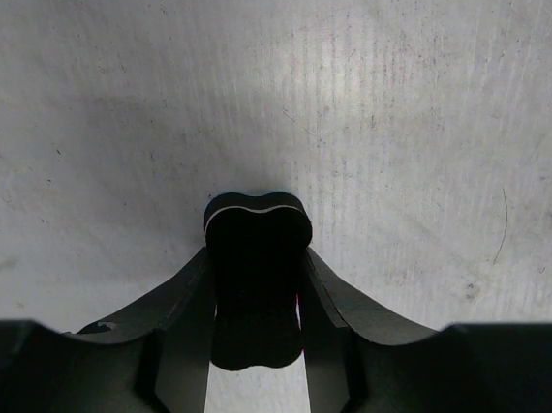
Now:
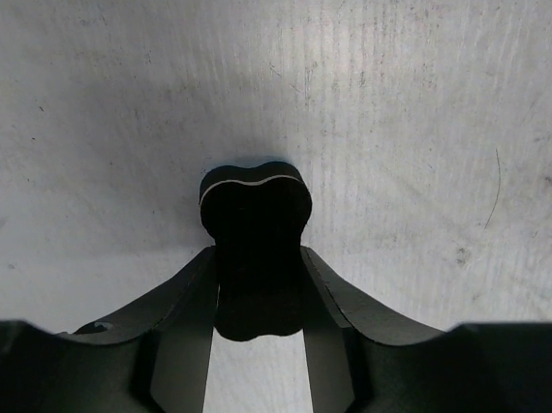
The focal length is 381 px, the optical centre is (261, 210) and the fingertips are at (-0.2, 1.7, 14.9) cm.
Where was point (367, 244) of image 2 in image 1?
[377, 280]
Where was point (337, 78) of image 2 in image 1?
[348, 122]
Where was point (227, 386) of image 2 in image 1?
out of view
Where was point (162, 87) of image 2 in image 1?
[177, 131]
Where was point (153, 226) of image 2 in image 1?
[165, 265]
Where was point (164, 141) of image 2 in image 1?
[178, 183]
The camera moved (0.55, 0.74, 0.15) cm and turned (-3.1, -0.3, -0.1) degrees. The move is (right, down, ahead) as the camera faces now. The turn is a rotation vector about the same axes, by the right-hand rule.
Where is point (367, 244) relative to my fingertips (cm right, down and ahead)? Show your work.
Match in image 1: (377, 280)
Lens distortion: small, but the parallax is too slight for a reliable depth
Depth by eye ~ 16.8 cm
Right of the camera = (x - centre x) * depth / focal length = (367 - 261) * 16.8 / 381 = 4.7 cm
Down from the camera = (y - centre y) * depth / focal length = (244 - 210) * 16.8 / 381 = 1.5 cm
From the fingertips = (right, down, depth) - fingertips = (4.7, 1.5, 16.8) - (-0.2, 1.7, 14.9) = (4.9, -0.2, 1.9) cm
Between the fingers? maybe
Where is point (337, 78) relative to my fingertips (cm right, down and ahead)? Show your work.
Match in image 1: (348, 122)
Lens distortion: small
Without the rotation = (348, 122) rotated by (3.1, 0.3, 0.1) degrees = (352, 100)
Parallax in y = 100 - 78 = 22 px
Pixels from centre = 100 - 210 = -110 px
Depth = (focal length * move down - pixels from centre * move ahead) / parallax = (381 * 0.74 - (-110) * 0.15) / 22 = (281.94 - (-16.5)) / 22 = 298.44 / 22 = 13.6 cm
Right of the camera = (x - centre x) * depth / focal length = (337 - 261) * 13.6 / 381 = 2.7 cm
Down from the camera = (y - centre y) * depth / focal length = (78 - 210) * 13.6 / 381 = -4.7 cm
From the fingertips = (right, down, depth) - fingertips = (2.7, -4.7, 13.6) - (-0.2, 1.7, 14.9) = (2.9, -6.4, -1.3) cm
Between the fingers? no
